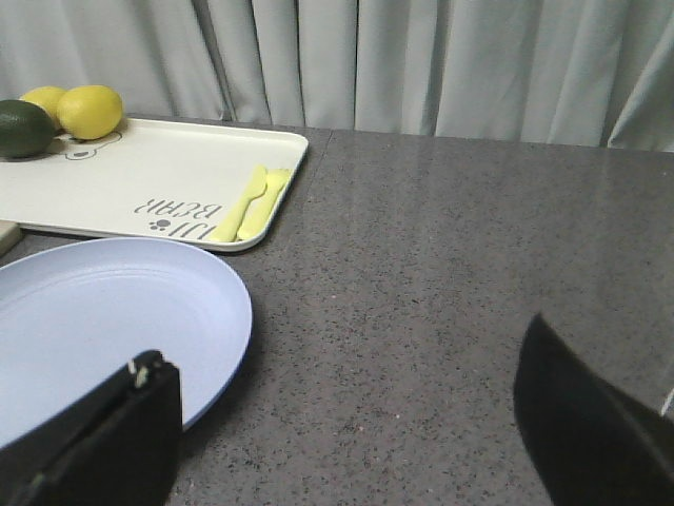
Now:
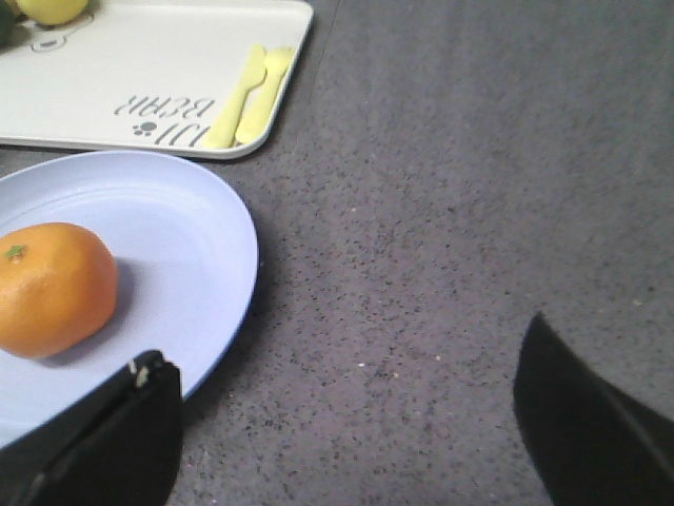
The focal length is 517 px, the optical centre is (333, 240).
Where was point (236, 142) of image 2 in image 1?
[237, 238]
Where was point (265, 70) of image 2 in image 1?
[266, 185]
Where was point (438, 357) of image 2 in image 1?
[398, 416]
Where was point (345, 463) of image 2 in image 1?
[313, 497]
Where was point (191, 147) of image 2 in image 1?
[199, 239]
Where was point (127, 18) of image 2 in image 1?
[153, 139]
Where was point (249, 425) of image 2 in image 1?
[231, 464]
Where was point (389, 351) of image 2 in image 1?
[356, 409]
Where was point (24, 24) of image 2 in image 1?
[61, 138]
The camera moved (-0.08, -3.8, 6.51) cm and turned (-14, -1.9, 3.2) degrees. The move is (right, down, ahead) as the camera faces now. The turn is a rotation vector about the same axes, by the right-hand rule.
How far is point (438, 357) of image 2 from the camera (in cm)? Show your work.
Match in image 1: (398, 416)
Lens distortion: small
Without the rotation = (398, 416) rotated by (14, 1.9, -3.2) degrees = (418, 280)
Disparity in y = 280 - 357 = -77 px
Pixels from centre = 280 - 240 = 40 px
Depth = (focal length * move down - pixels from centre * move ahead) / disparity = (517 * (-3.8) - 40 * 6.51) / (-77) = (-1964.6 - 260.4) / (-77) = -2225 / (-77) = 28.9 cm
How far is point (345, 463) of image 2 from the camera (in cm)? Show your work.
Match in image 1: (313, 497)
Lens distortion: small
Without the rotation = (313, 497) rotated by (14, 1.9, -3.2) degrees = (341, 354)
Disparity in y = 354 - 463 = -109 px
Pixels from centre = 354 - 240 = 114 px
Depth = (focal length * move down - pixels from centre * move ahead) / disparity = (517 * (-3.8) - 114 * 6.51) / (-109) = (-1964.6 - 742.14) / (-109) = -2706.74 / (-109) = 24.8 cm
